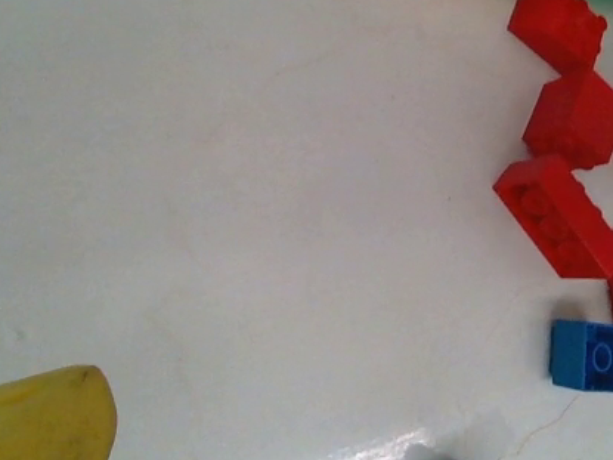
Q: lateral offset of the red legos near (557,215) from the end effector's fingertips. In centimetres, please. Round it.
7 cm to the right
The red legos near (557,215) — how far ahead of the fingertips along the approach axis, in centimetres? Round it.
Around 16 cm
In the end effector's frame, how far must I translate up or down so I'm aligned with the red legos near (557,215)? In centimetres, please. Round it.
6 cm down
